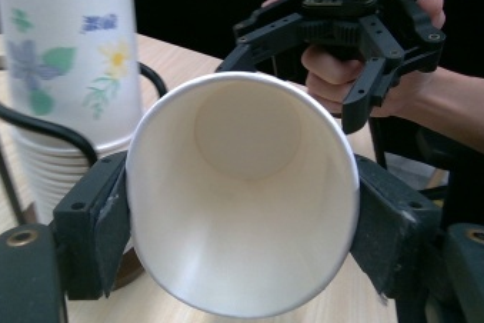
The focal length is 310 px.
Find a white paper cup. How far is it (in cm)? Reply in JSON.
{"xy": [66, 19], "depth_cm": 12.0}
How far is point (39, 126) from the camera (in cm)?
13.1
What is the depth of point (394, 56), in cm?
16.5
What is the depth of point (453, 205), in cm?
38.7
